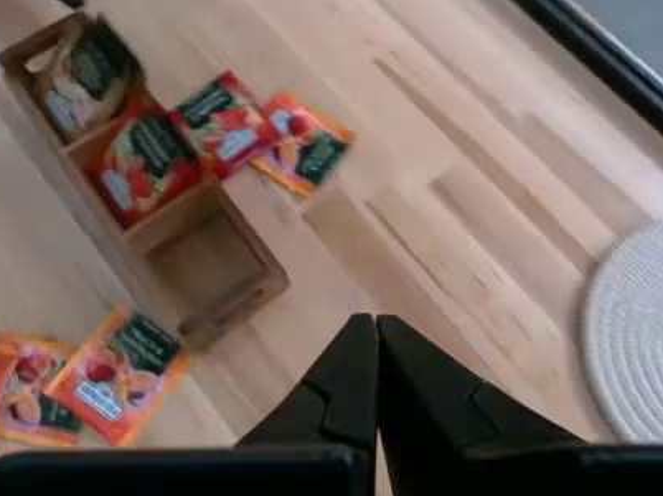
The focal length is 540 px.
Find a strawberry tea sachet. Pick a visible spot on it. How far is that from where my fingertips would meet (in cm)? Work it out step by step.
Where the fingertips would meet: pixel (384, 335), depth: about 10.9 cm
Strawberry tea sachet: pixel (121, 373), depth: about 35.9 cm
Forward = object depth - fingertip depth = 35.9 - 10.9 = 25.0 cm
Right of the fingertips: about -15.3 cm
Down from the fingertips: about 6.9 cm
Straight-line distance = sqrt(forward^2 + right^2 + down^2) = sqrt(25.0^2 + (-15.3)^2 + 6.9^2) = 30.1 cm
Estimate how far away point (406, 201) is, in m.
0.413
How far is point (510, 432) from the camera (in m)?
0.060
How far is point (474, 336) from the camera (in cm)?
38.2
